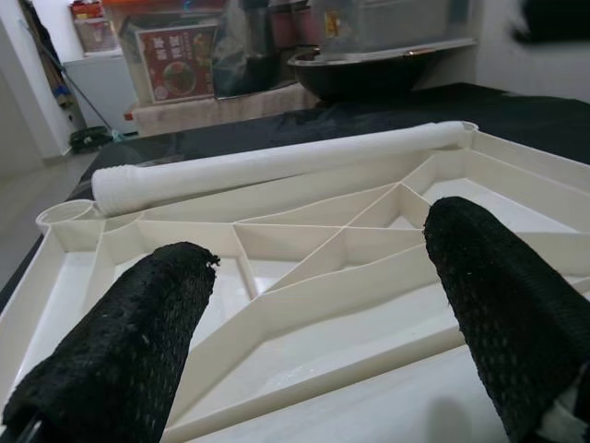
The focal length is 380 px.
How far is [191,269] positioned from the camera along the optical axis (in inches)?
3.53

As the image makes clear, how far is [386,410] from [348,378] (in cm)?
2.4

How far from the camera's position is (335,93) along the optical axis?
0.813 meters

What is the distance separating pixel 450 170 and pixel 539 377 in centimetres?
37.4

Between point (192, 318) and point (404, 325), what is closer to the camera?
point (192, 318)

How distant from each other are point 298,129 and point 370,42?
0.845 ft

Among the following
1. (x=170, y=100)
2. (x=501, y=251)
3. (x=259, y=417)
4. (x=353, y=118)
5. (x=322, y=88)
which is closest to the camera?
(x=501, y=251)

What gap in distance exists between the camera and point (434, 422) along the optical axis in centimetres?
13.4

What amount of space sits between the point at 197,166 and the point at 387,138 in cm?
19.9

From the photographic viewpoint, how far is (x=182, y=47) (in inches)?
38.03

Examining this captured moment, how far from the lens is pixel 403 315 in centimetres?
23.1

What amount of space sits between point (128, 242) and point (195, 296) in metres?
0.259

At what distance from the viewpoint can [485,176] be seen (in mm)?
388

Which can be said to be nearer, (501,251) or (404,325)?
(501,251)

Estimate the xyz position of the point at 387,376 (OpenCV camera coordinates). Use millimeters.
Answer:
(38, 64, 156)

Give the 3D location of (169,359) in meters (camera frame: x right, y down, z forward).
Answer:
(-0.025, 0.028, 0.076)

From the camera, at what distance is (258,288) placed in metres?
0.265

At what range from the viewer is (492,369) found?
74mm

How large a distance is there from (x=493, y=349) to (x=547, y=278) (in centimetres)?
1.7

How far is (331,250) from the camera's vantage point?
0.893 feet

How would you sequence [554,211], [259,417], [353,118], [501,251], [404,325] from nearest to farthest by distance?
[501,251] → [259,417] → [404,325] → [554,211] → [353,118]

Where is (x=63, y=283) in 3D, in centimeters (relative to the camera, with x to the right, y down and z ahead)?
(-17.6, 4.7, 28.7)

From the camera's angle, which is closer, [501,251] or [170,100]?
[501,251]
